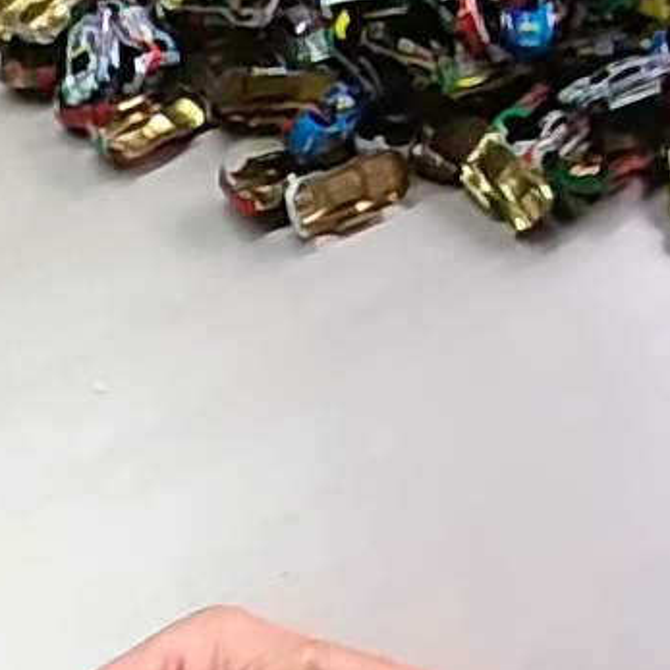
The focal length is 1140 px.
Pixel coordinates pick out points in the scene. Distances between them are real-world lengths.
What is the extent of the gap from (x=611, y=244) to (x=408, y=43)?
0.453 feet

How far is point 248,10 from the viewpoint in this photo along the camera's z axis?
55.5cm

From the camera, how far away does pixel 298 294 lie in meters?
0.52

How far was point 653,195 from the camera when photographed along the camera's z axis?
552 mm

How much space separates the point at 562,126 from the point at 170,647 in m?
0.34

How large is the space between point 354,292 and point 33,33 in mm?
214

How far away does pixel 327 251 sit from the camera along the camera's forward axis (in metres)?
0.53

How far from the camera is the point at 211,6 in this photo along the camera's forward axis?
0.57 meters

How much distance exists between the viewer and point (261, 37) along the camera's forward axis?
57.8cm

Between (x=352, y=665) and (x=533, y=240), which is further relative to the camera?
(x=533, y=240)

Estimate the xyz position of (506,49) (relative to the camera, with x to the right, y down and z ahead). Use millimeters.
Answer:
(83, -138, 544)

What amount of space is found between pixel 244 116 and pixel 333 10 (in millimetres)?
70

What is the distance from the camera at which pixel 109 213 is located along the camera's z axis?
1.714 ft

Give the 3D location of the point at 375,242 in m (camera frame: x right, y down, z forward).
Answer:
(0.019, -0.044, 0.532)

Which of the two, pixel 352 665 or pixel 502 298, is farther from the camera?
pixel 502 298

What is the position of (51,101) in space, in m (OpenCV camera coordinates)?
(-0.141, -0.116, 0.560)

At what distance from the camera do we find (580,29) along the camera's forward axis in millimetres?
579

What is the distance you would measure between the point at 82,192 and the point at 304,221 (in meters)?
0.10

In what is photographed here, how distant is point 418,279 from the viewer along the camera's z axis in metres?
0.53

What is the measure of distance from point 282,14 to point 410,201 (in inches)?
4.86
